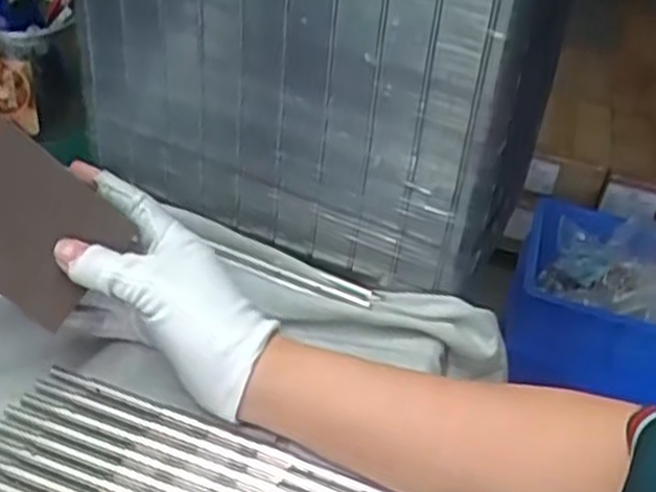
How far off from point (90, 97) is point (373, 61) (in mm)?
209

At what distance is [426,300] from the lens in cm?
49.7

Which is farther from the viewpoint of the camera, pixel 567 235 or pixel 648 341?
pixel 567 235

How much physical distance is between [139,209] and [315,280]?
0.438 feet

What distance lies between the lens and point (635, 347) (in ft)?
4.170

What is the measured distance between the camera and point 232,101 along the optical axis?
19.38 inches

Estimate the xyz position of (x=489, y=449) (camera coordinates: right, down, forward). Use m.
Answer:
(0.072, 0.091, 0.371)

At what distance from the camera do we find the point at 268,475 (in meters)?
0.398

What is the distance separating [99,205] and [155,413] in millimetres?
110

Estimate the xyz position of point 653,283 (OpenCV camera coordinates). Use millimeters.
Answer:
(544, 63, 1387)

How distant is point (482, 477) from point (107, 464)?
17.7 centimetres

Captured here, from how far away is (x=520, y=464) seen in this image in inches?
14.39

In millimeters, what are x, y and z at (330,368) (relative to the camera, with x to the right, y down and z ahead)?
(1, 59, 398)

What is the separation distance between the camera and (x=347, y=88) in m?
0.454

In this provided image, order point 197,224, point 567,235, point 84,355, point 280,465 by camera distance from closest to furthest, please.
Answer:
1. point 280,465
2. point 84,355
3. point 197,224
4. point 567,235

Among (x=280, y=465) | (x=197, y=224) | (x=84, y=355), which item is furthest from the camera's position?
(x=197, y=224)

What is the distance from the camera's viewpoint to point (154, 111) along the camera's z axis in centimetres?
52.4

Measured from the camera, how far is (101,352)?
1.472 feet

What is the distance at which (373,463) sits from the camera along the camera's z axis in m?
0.394

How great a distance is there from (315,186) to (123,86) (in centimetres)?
14.3

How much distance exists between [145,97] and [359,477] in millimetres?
273

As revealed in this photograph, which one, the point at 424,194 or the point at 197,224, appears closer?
the point at 424,194
